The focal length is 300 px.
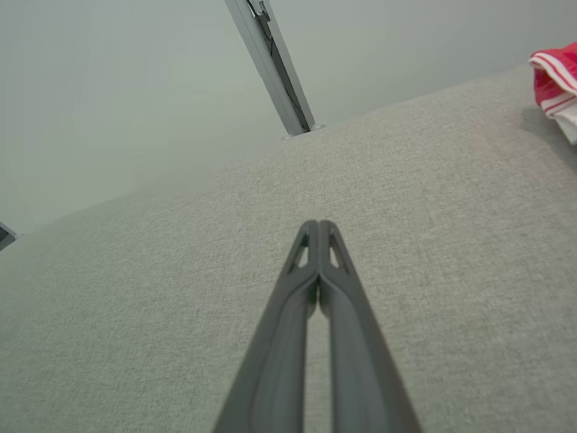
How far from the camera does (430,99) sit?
0.32m

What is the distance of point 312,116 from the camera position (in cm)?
65.9

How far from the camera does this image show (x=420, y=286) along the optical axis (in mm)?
154

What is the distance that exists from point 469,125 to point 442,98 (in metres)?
0.09

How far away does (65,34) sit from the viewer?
598 millimetres

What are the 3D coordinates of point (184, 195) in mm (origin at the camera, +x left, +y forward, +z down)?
(125, 373, -26)

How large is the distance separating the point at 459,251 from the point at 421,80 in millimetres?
532

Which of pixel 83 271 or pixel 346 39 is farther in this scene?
pixel 346 39

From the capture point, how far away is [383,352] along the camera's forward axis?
58mm

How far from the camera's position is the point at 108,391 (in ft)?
0.64

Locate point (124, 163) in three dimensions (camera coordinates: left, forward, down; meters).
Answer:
(0.404, 0.775, -0.133)

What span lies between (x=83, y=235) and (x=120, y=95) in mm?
381

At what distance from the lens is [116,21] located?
575mm

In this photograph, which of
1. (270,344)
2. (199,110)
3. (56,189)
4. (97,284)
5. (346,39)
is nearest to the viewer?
(270,344)

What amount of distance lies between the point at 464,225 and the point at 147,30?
0.66 metres

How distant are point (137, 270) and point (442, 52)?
0.61 m

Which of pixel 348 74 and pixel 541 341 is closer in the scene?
pixel 541 341

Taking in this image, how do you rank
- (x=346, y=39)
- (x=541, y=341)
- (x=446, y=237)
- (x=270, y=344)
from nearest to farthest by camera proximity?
(x=270, y=344) → (x=541, y=341) → (x=446, y=237) → (x=346, y=39)

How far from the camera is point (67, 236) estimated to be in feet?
1.52

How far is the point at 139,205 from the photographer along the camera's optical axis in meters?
0.41

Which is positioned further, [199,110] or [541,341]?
[199,110]

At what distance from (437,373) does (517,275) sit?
0.07 meters

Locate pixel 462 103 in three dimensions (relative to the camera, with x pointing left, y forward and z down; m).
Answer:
(-0.175, 0.278, -0.114)
